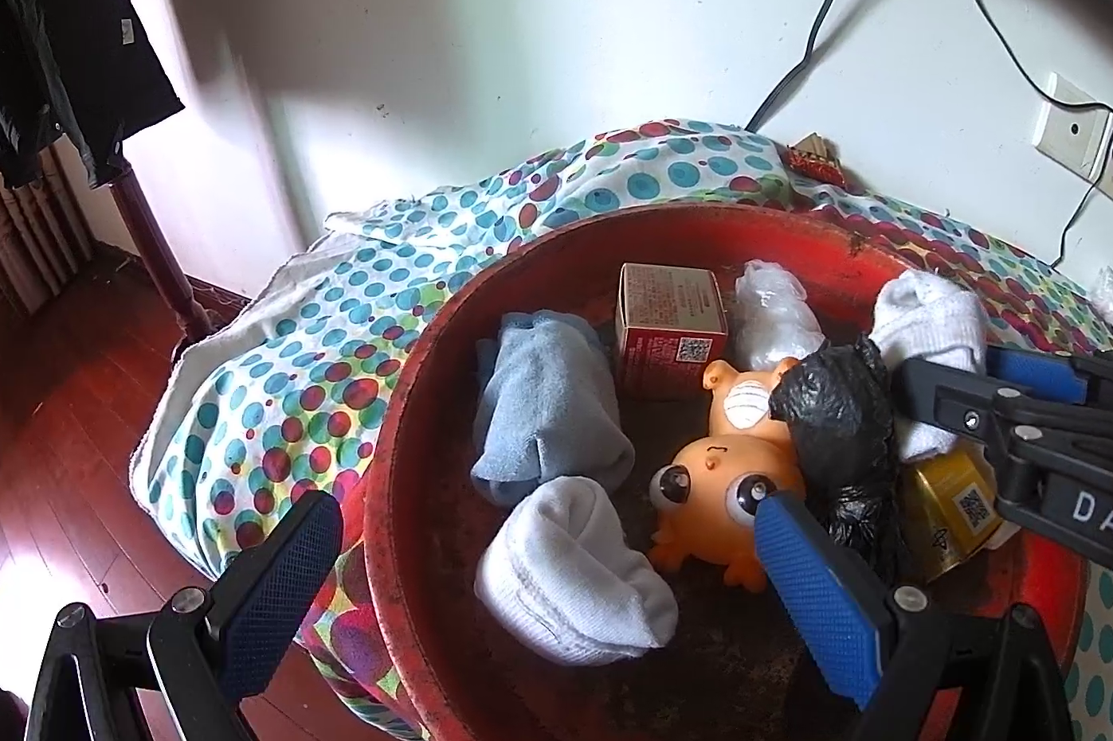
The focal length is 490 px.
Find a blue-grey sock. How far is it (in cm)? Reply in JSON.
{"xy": [547, 422], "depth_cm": 15.7}
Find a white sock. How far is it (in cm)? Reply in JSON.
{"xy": [560, 579], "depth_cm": 11.7}
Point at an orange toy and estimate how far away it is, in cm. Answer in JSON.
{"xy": [707, 497], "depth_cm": 14.6}
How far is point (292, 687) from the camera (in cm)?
58.2
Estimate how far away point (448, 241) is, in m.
0.507
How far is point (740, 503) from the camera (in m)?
0.136
